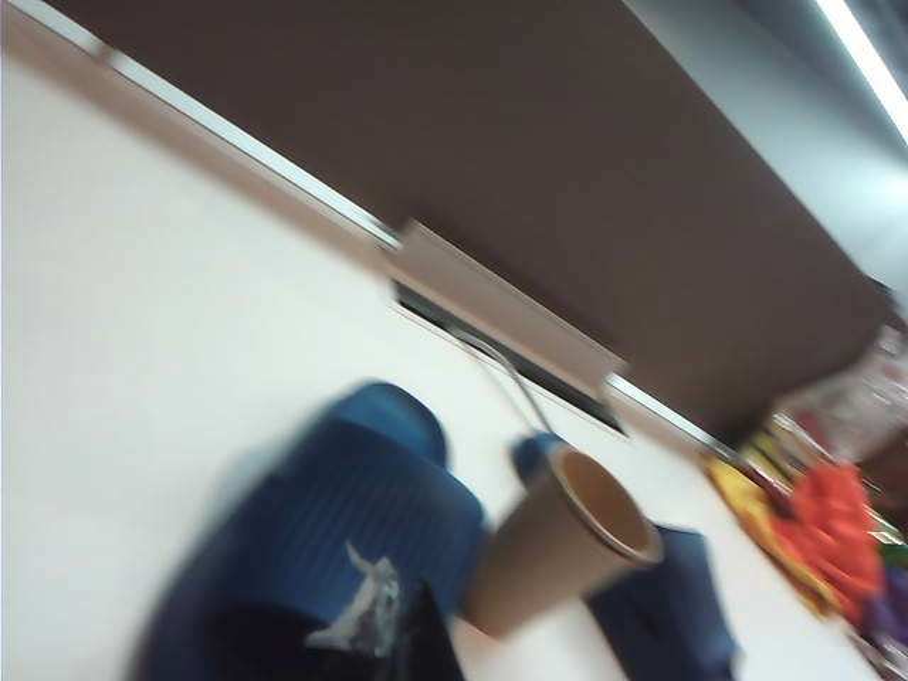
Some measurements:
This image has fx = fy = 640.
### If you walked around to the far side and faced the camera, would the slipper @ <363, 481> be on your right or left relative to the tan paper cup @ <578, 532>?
right

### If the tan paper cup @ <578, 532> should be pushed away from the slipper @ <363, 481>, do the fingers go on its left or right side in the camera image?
left

